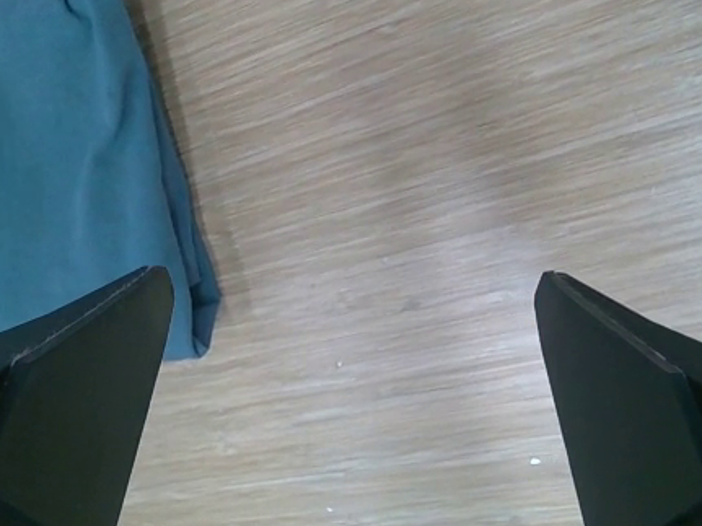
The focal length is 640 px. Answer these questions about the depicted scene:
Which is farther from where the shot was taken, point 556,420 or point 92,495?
point 556,420

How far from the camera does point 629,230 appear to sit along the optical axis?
263mm

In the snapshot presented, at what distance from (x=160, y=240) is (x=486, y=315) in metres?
0.154

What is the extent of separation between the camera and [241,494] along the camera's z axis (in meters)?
0.362

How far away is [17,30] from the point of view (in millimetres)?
291

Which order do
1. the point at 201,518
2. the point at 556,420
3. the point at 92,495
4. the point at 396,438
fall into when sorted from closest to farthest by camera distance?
the point at 92,495 < the point at 556,420 < the point at 396,438 < the point at 201,518

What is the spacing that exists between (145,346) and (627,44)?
0.216m

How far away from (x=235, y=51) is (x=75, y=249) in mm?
123

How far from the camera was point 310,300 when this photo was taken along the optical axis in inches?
12.61

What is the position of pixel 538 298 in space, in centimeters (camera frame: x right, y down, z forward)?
(4.4, 0.8, 15.2)

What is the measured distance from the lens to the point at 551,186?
0.884 feet

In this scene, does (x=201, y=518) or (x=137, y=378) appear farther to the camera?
(x=201, y=518)

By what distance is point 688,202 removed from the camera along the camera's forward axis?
25.3cm

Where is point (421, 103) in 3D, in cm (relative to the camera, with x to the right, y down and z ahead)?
(3.1, -7.1, 28.0)

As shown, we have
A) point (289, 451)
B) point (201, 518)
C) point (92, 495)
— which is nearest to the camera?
point (92, 495)

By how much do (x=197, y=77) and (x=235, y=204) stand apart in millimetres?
66

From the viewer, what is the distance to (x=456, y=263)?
0.291 meters

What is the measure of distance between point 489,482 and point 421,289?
99 mm

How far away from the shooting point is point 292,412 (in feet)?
1.112

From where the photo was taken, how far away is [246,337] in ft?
1.108

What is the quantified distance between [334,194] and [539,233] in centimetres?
9.6

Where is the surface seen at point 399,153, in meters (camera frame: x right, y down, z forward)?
(0.022, -0.050, 0.288)

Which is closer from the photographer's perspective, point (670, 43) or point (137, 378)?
point (137, 378)
